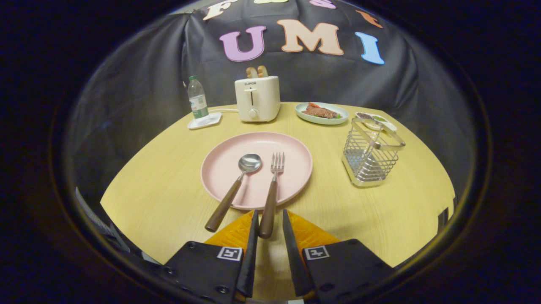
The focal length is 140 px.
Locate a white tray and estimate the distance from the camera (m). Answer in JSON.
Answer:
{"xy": [210, 121], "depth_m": 0.508}

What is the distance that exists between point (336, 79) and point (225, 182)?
2.573ft

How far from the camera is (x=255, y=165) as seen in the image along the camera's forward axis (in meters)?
0.263

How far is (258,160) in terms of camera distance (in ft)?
0.891

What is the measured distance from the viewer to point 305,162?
257 millimetres

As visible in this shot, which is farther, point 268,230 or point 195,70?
point 195,70

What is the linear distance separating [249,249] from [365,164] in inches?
8.15

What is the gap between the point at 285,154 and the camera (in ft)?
0.971

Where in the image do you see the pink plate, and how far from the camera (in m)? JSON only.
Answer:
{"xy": [219, 168], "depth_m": 0.269}

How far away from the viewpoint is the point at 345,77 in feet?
1.876

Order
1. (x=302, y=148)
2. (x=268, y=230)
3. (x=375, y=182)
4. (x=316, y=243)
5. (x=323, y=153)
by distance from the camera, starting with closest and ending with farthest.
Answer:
(x=316, y=243) → (x=268, y=230) → (x=375, y=182) → (x=302, y=148) → (x=323, y=153)

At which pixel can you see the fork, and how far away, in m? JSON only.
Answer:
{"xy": [272, 191], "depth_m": 0.183}

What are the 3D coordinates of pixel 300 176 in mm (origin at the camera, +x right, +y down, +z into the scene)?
(46, 38, 238)

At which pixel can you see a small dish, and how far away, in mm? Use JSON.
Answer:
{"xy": [375, 120], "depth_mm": 210}

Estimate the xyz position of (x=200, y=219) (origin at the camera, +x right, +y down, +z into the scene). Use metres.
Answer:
(-0.117, 0.113, 0.178)

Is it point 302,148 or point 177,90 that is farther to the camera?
point 177,90

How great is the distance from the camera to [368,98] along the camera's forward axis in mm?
607

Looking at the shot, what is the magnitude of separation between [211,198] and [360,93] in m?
0.885

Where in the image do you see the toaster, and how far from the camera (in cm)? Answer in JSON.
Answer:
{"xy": [257, 99], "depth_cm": 38.9}

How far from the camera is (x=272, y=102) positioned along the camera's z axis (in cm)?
41.8

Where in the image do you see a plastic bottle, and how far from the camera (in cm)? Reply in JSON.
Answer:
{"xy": [198, 101], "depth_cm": 42.1}

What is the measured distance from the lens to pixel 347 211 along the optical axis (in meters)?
0.178

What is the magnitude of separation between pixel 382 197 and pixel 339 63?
0.771 m
